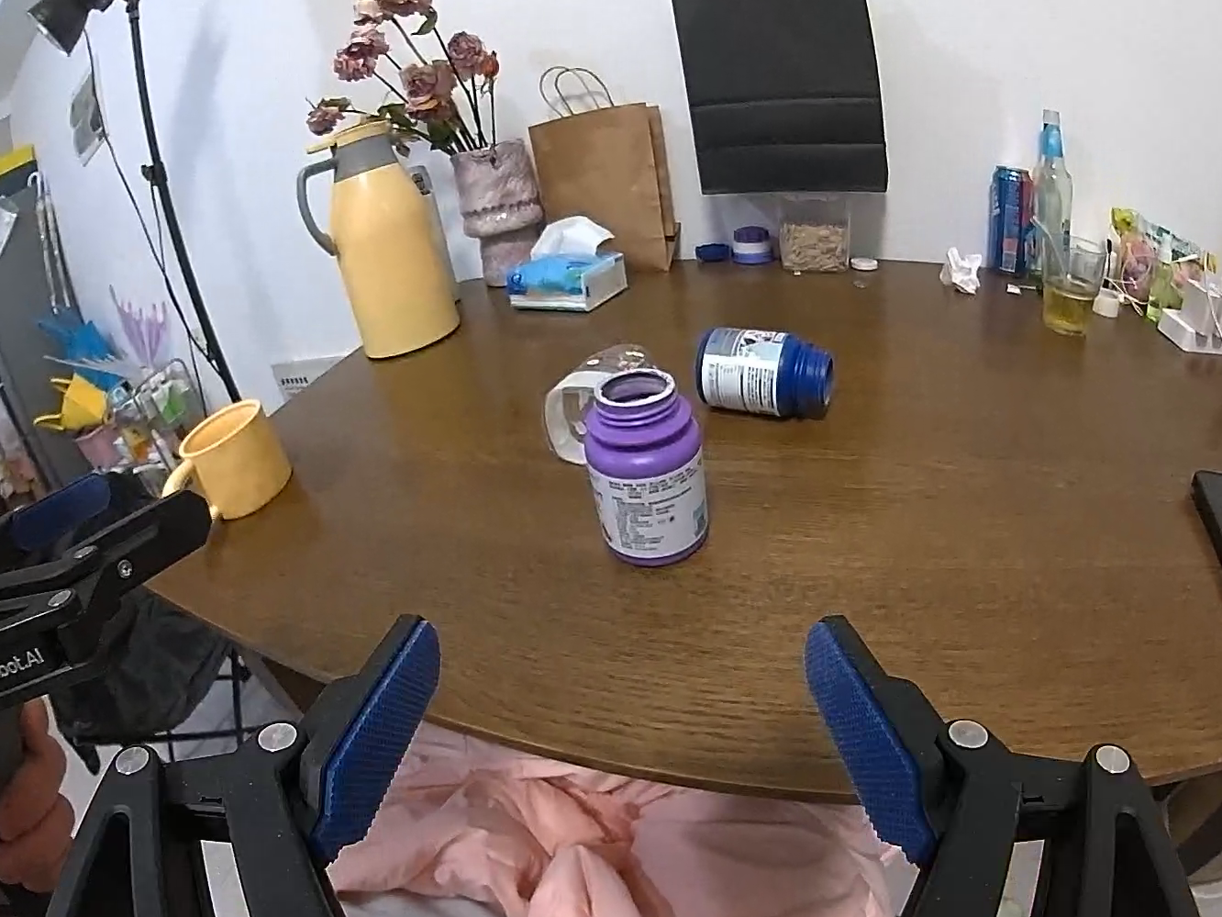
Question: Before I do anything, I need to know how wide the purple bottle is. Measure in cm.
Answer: 5.8

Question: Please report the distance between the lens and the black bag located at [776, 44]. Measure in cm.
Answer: 53.9

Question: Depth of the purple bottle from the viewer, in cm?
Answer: 27.6

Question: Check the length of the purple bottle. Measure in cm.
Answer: 10.7

